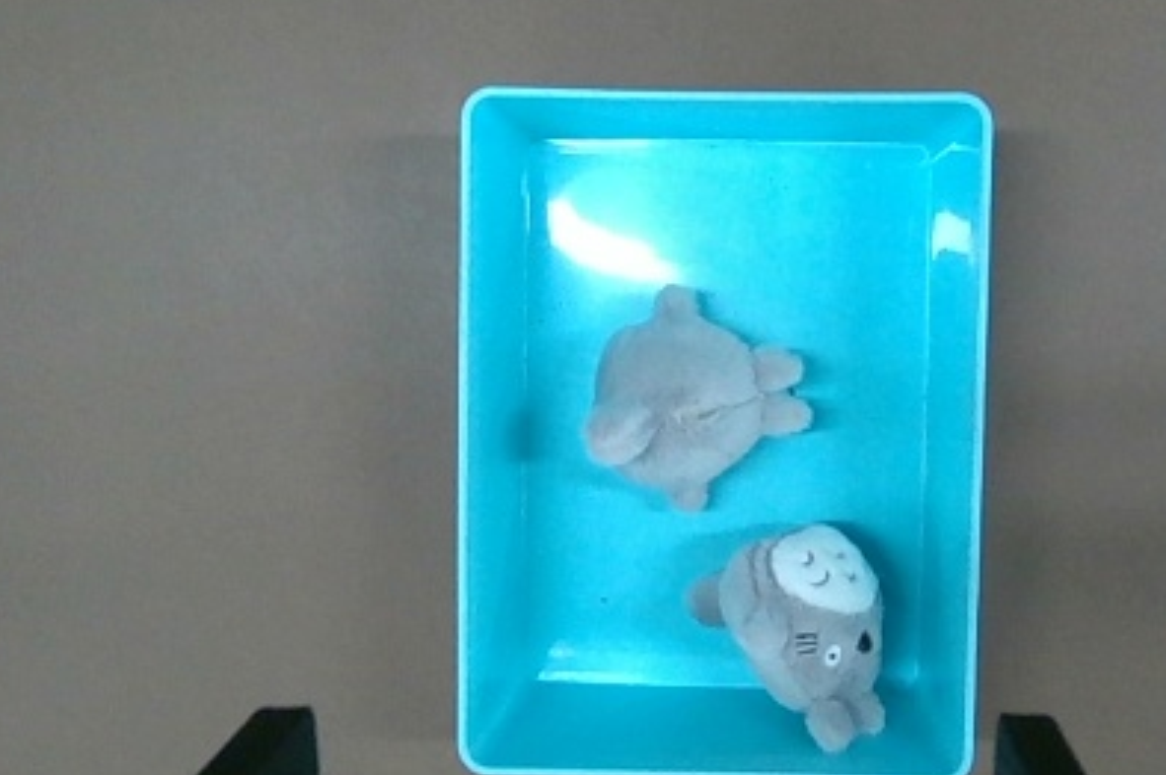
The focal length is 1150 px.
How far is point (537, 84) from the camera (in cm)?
62.0
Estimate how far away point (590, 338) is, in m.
0.627
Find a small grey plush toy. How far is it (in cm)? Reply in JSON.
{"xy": [794, 598], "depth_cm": 56.3}
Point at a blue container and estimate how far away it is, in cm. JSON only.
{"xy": [821, 217], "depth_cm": 62.3}
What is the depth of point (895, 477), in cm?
63.0
